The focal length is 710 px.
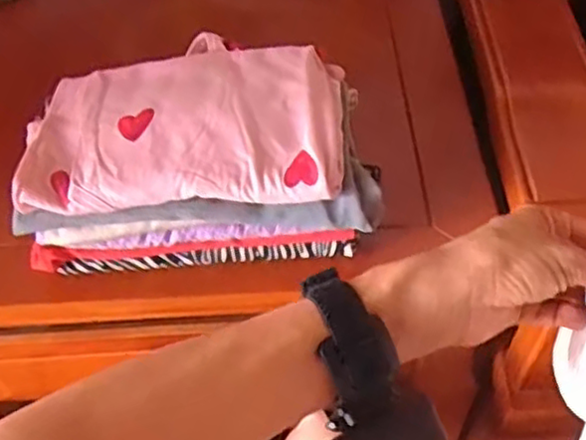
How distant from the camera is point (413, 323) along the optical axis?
1.192ft

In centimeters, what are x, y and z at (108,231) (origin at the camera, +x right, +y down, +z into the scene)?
(-15.4, 1.0, 59.5)

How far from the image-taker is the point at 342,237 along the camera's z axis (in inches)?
24.49

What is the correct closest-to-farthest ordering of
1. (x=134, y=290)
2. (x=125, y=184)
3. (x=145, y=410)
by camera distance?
(x=145, y=410), (x=125, y=184), (x=134, y=290)

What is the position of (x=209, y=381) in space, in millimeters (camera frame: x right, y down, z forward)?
(-38, 74, 322)

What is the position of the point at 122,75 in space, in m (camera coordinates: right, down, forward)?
(-0.155, -0.132, 0.647)

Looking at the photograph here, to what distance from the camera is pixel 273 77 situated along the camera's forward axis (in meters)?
0.609

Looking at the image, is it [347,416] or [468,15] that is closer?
[347,416]

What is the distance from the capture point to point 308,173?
0.561 meters

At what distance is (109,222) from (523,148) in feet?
1.264

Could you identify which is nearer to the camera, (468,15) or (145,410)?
(145,410)

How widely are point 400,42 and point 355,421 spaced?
1.884 ft

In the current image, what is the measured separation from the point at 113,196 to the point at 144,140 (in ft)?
0.176

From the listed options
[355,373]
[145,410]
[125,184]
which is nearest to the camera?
[145,410]

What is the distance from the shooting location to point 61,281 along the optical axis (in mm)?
639

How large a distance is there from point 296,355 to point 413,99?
1.640 feet

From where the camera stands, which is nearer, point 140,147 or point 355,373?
point 355,373

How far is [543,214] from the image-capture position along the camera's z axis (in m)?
0.405

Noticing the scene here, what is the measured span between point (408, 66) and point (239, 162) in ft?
1.068

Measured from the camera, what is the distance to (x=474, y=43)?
76.8 cm

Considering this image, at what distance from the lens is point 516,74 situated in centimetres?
72.1

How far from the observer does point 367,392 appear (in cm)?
36.0

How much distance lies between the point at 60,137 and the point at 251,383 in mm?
360
